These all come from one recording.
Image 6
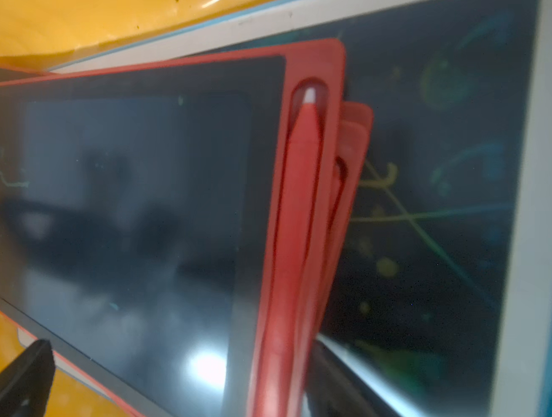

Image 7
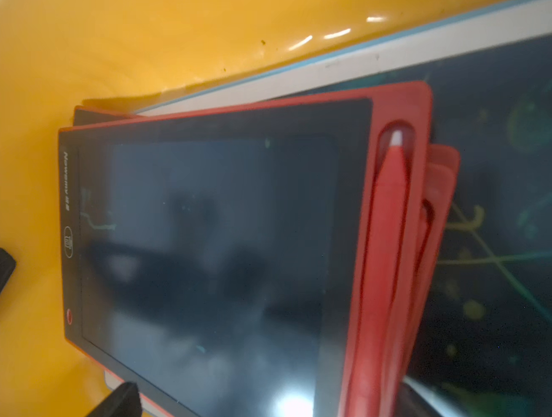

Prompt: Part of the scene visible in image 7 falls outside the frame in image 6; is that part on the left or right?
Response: left

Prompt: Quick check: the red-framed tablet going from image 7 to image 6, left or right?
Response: left

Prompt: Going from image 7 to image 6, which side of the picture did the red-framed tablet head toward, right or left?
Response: left

